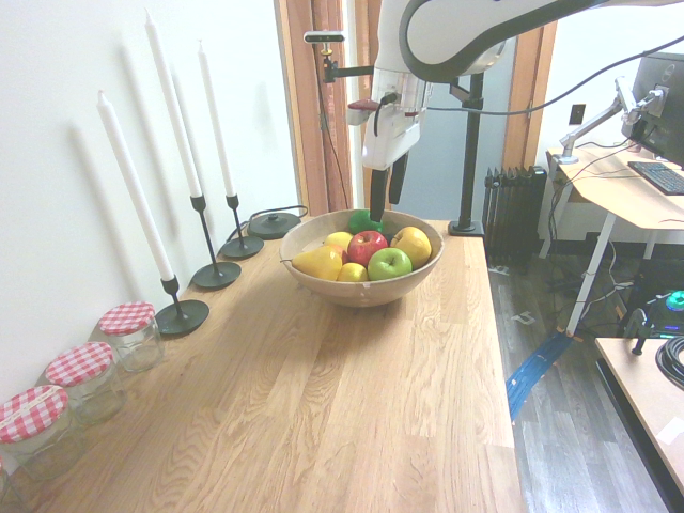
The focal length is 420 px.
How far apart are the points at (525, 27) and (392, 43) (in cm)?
19.1
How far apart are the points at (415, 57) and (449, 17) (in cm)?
5.2
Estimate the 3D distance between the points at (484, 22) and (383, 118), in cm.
16.8
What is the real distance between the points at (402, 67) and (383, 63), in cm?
3.0
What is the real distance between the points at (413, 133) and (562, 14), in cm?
29.4
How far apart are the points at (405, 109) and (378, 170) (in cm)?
9.4
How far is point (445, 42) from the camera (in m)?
0.448
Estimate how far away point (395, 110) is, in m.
0.581
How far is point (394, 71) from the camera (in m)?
0.582
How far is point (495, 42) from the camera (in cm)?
43.9
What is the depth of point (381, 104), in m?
0.551
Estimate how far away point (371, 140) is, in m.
0.573
